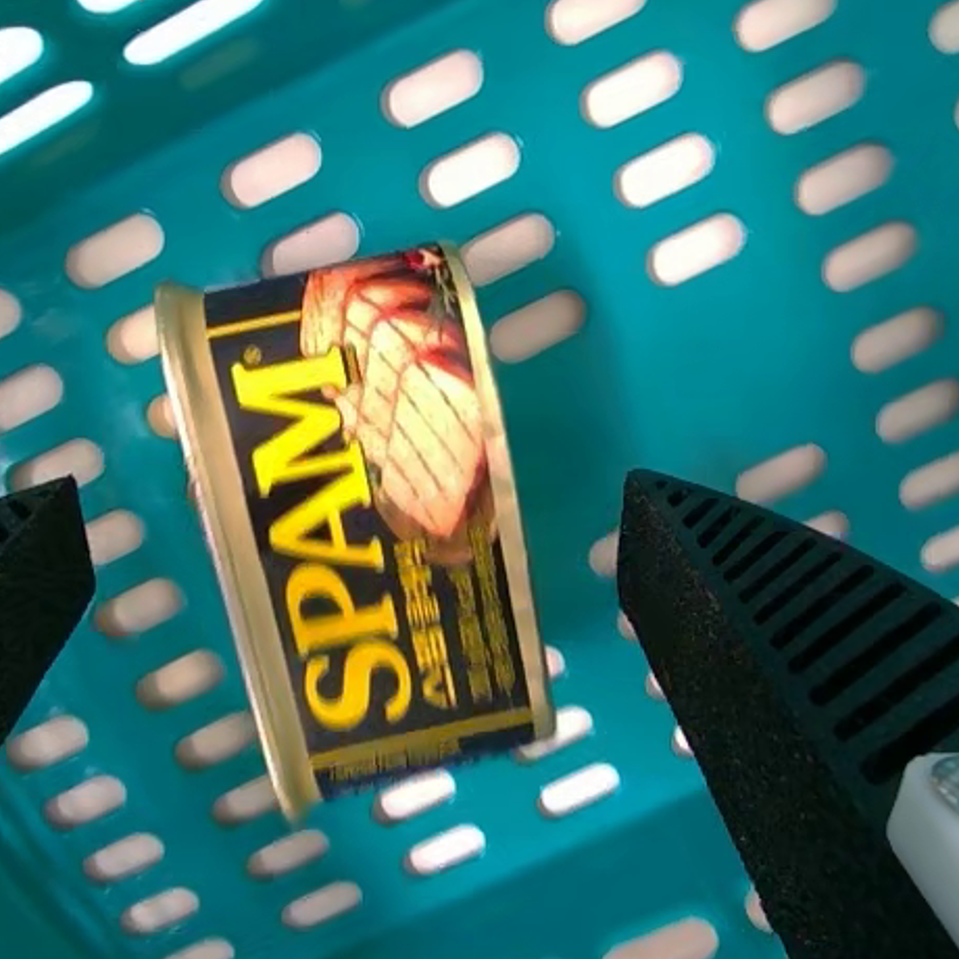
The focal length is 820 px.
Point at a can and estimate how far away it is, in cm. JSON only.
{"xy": [334, 399], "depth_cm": 12.9}
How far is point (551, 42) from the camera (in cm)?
16.7
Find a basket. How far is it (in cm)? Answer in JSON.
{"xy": [766, 238], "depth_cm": 17.7}
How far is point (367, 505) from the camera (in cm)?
13.1
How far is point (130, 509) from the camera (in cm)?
18.4
